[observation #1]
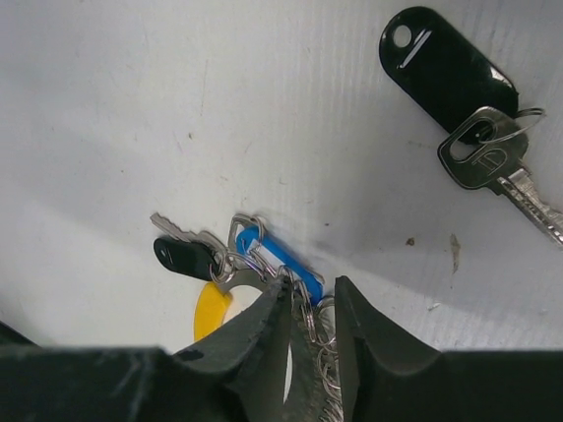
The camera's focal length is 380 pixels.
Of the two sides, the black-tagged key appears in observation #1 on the right.
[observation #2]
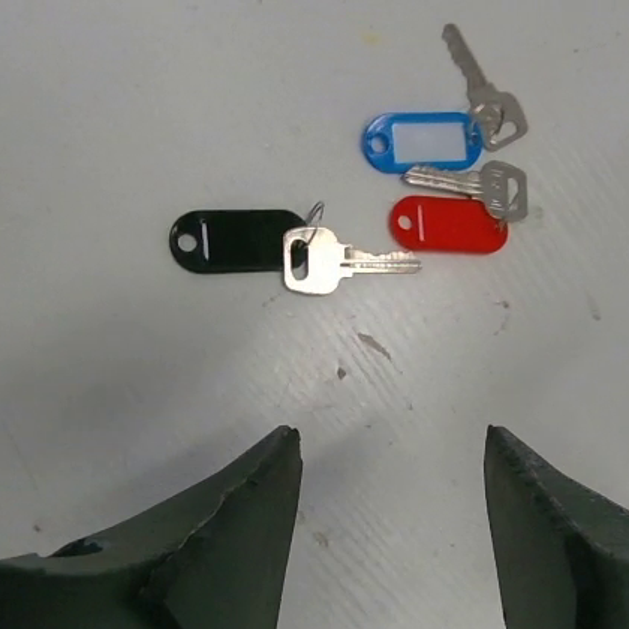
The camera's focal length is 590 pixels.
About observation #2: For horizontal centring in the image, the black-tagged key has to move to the right.
